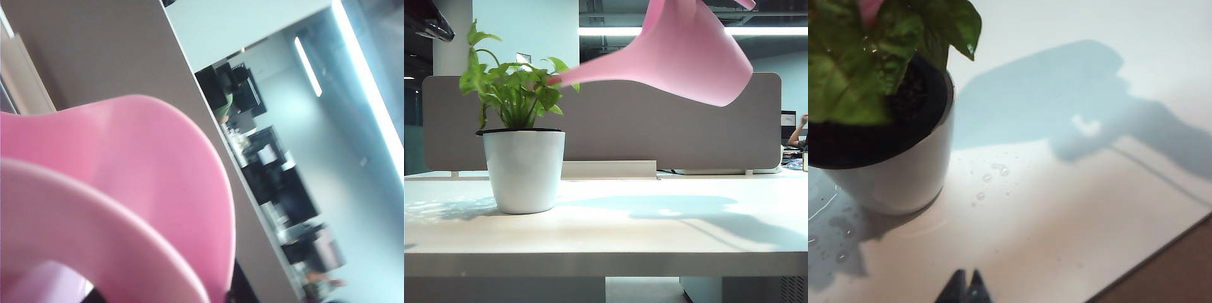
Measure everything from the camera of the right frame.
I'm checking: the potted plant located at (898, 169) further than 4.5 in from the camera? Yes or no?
yes

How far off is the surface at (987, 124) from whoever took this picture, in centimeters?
43.5

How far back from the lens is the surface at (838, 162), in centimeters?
23.2

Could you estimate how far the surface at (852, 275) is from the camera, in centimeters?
31.0

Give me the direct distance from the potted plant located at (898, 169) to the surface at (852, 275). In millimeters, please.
128

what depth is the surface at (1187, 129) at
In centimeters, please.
45.0

